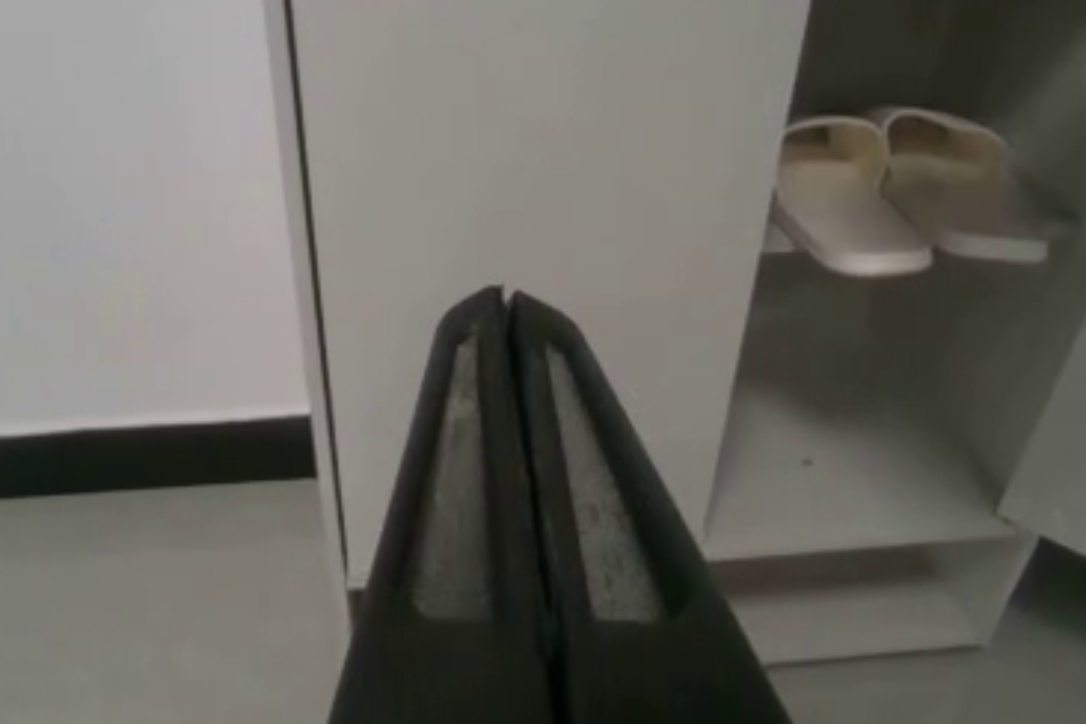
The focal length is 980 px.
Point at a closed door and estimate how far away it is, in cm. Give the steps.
Position in the image: (553, 117)
Endpoints: (313, 198), (764, 198)
Apparent size = 764 − 313 = 451 px
Actual size ≈ 20.5 cm
Distance = focal length × actual size / apparent size = 980 × 20.5 / 451 = 44.5 cm
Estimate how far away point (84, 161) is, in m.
0.67
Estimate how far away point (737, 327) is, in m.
0.49
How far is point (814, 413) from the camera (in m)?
0.70
